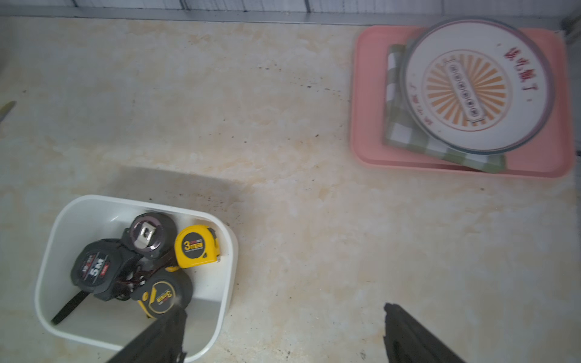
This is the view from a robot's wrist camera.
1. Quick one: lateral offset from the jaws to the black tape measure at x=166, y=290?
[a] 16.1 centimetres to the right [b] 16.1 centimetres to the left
b
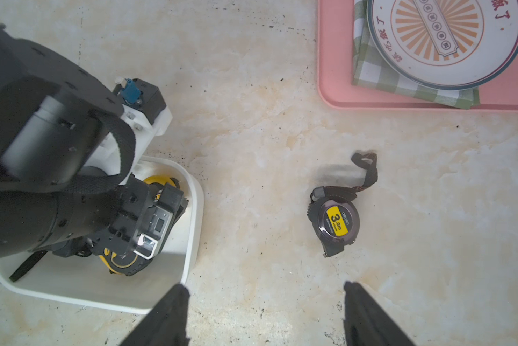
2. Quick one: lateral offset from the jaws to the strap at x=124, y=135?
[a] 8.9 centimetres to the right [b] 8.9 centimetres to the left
b
